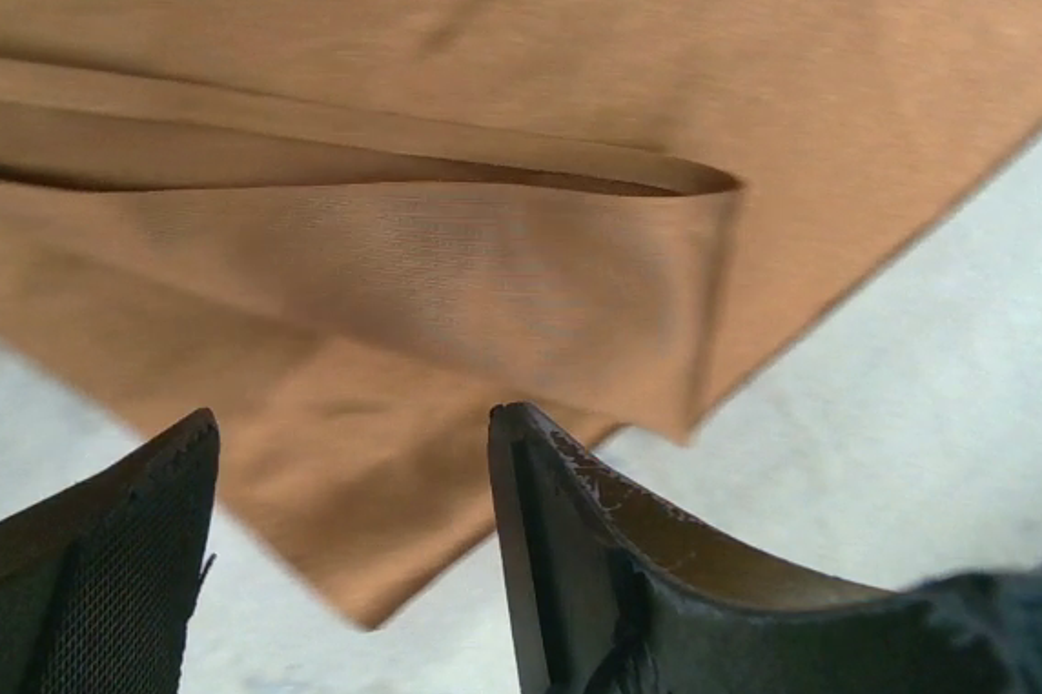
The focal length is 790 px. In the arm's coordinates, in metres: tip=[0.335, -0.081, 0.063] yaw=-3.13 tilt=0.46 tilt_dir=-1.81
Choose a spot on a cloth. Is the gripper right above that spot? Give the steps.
Cloth: pixel (381, 137)
Where the gripper would land: (351, 317)
Offset right in the picture ≈ 0.008 m
Offset up in the picture ≈ 0.044 m
Picture right, in the arm's axes = (cos(yaw), sin(yaw)) = (cos(-3.13), sin(-3.13)) = (-1.000, -0.012)
Picture up, in the arm's axes = (-sin(yaw), cos(yaw)) = (0.012, -1.000)
Move = offset right × picture right + offset up × picture up = 0.008 × (-1.000, -0.012) + 0.044 × (0.012, -1.000) = (-0.007, -0.044) m
Goal = tip + move = (0.335, -0.081) + (-0.007, -0.044) = (0.328, -0.125) m
Distance to move = √((-0.007)² + (-0.044)²) = 0.045 m
Lined up (within 0.02 m)? 0.045 ≥ 0.02, so no
